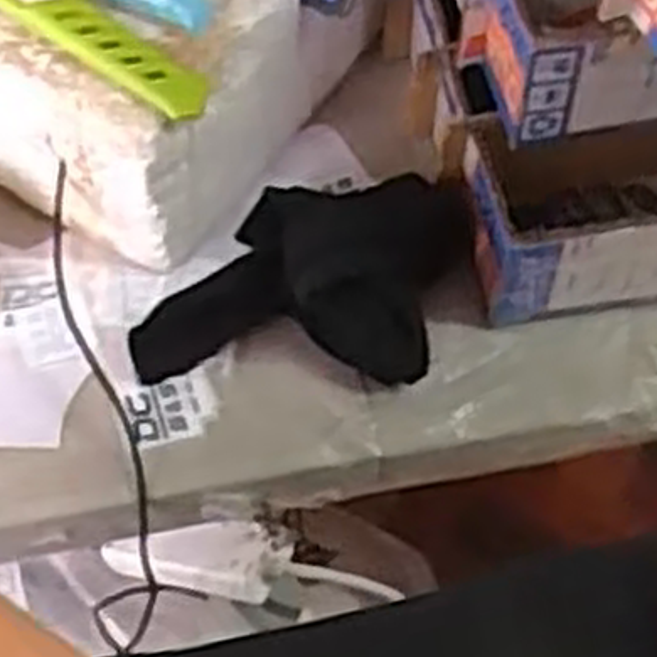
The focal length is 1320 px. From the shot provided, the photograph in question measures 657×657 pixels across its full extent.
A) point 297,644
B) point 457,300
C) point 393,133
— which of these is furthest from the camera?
point 393,133

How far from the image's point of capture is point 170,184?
66.2 cm

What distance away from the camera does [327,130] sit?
0.76 meters

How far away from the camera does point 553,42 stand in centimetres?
59.6

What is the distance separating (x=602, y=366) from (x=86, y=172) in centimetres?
28.3

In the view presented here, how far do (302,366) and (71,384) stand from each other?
0.387 feet

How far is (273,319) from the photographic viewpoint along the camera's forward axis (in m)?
0.69

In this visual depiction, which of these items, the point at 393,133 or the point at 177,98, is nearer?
the point at 177,98

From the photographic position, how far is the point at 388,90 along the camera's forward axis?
2.522 ft

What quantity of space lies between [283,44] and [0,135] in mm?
158

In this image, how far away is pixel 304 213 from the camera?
2.309 ft

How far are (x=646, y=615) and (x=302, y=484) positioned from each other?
243 millimetres

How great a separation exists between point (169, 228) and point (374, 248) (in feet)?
0.35

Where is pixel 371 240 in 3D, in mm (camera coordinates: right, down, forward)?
(22, -46, 676)

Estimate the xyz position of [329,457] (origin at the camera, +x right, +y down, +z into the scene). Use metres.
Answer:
(0.001, 0.064, 0.657)

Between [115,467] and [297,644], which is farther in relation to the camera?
[115,467]

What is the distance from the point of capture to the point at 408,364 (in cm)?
67.2

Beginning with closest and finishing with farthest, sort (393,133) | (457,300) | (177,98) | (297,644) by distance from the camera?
(297,644), (177,98), (457,300), (393,133)

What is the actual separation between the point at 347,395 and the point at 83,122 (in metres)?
0.19

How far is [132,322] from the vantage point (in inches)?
27.27

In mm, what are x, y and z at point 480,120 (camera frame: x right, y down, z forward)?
(78, -106, 669)

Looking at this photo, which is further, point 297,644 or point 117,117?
point 117,117

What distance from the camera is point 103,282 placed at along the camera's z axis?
71.4 centimetres
